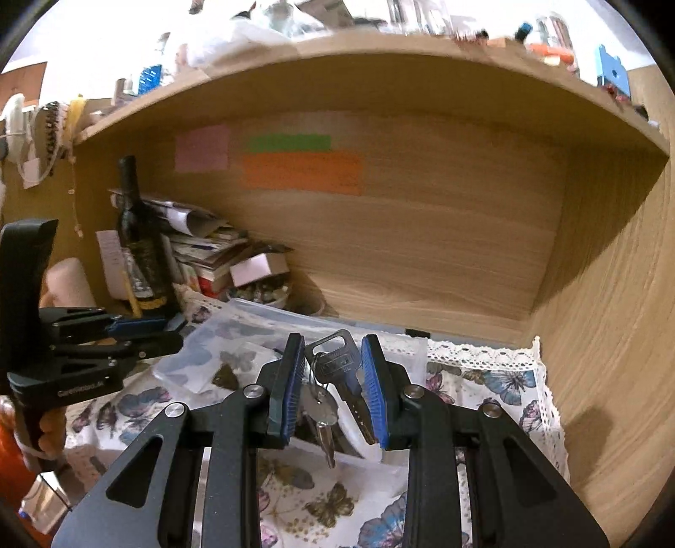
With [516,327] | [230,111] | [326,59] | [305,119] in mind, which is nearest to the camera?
[326,59]

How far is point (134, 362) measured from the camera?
0.425 feet

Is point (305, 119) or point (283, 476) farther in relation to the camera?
point (305, 119)

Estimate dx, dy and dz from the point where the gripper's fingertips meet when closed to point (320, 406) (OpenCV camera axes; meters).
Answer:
(-0.006, 0.020, -0.021)

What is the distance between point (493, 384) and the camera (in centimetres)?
28.6

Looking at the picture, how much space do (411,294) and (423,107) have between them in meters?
0.280

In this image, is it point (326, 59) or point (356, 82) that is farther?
point (356, 82)

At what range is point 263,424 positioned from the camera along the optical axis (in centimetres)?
6.7

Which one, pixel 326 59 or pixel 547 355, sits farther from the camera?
pixel 547 355

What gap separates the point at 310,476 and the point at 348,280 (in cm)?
30.4

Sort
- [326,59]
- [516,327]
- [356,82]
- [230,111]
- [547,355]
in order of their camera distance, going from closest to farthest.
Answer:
[326,59], [356,82], [547,355], [230,111], [516,327]

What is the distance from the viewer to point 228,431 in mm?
59

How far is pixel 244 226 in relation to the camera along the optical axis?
1.479 feet

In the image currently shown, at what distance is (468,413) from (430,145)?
0.338m

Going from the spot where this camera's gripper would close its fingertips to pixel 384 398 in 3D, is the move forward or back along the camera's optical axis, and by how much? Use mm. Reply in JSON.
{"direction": "back", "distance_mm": 54}

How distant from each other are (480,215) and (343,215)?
207mm

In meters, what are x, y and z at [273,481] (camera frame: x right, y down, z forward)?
(-0.054, 0.190, 0.187)

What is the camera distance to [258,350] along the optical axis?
1.158ft

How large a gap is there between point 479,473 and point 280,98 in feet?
1.128

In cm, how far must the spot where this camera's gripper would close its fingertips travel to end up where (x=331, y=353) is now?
0.7

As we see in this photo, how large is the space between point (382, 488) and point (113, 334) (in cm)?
27.1

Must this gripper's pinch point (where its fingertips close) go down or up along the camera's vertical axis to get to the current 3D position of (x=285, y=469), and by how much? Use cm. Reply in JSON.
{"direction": "down", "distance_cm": 14.7}

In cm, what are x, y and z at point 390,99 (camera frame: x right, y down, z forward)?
(6.6, -20.0, 23.2)

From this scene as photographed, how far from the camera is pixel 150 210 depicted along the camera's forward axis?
0.320m

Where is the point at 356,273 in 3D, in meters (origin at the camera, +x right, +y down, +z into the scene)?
(0.042, -0.010, 0.423)

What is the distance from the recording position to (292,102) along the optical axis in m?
0.268

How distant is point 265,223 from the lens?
43.5 centimetres
